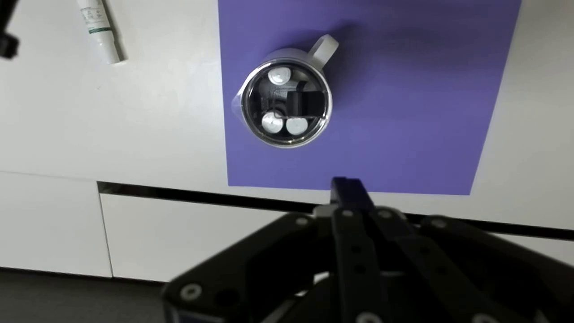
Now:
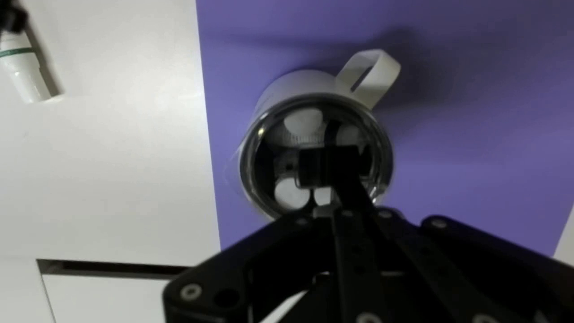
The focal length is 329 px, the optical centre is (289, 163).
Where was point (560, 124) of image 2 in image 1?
[466, 92]
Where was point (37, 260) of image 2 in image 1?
[97, 182]
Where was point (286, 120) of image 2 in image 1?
[269, 73]
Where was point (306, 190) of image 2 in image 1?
[281, 119]
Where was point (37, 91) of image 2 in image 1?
[112, 57]
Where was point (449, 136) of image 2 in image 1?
[388, 98]
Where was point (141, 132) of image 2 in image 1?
[177, 88]
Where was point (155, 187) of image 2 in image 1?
[184, 128]
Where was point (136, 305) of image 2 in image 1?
[166, 219]
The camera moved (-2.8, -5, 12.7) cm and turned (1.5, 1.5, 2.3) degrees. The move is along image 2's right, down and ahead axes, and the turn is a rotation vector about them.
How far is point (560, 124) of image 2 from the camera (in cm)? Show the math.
In image 1: (466, 92)
Lens distortion: small
Without the rotation = (466, 92) rotated by (-1.5, -1.5, -2.3) degrees = (451, 95)
Disparity in x = 451 - 560 = -109 px
Pixels from centre = 451 - 289 = 162 px
Depth = (focal length * move right - pixels from centre * move ahead) / disparity = (329 * (-2.8) - 162 * 12.7) / (-109) = (-921.2 - 2057.4) / (-109) = -2978.6 / (-109) = 27.3 cm
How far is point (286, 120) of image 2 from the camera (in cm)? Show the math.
In image 1: (269, 73)
Lens distortion: small
Without the rotation = (269, 73) rotated by (-1.5, -1.5, -2.3) degrees = (257, 83)
Disparity in y = 83 - 120 = -37 px
Pixels from centre = 83 - 163 = -80 px
Depth = (focal length * move down - pixels from centre * move ahead) / disparity = (329 * (-5) - (-80) * 12.7) / (-37) = (-1645 - (-1016)) / (-37) = -629 / (-37) = 17.0 cm
